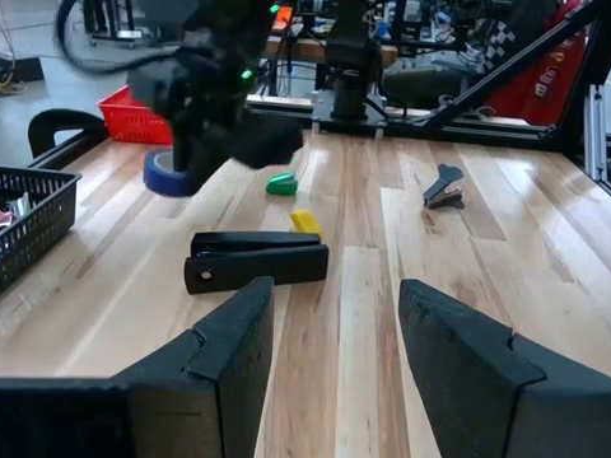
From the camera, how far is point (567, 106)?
Looks like 662 mm.

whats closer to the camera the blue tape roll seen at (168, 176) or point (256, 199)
It looks like the blue tape roll seen at (168, 176) is nearer.

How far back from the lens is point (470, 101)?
Roughly 683 mm from the viewpoint.

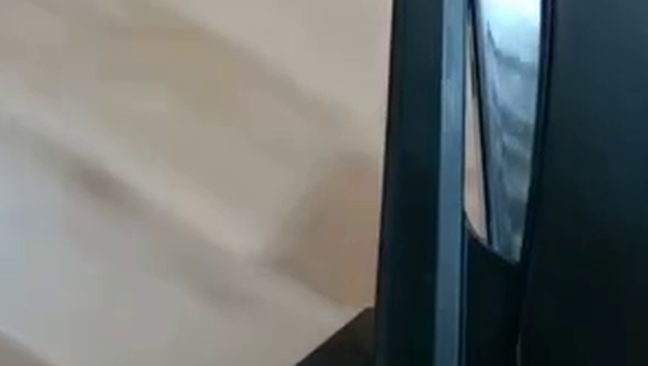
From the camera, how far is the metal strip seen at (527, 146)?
Looks like 81 mm.

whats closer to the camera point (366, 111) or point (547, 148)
It looks like point (547, 148) is nearer.

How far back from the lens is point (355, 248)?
Roughly 181 mm from the viewpoint.

